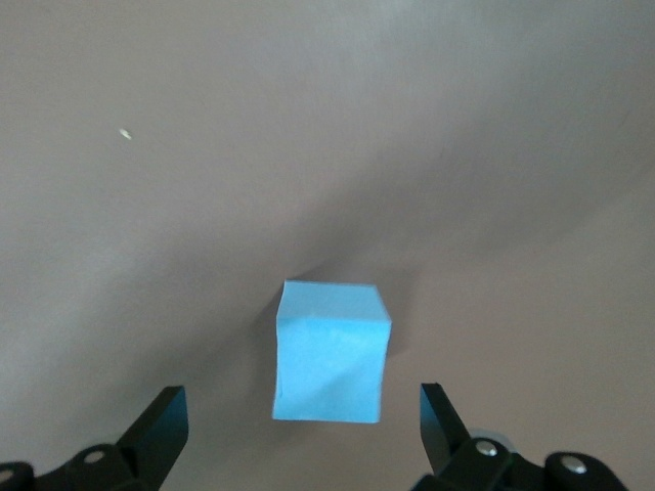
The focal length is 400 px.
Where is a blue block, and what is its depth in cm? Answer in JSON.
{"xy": [333, 326], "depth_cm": 18.8}
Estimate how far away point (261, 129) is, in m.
0.234
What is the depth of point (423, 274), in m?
0.261
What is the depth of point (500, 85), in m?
0.235
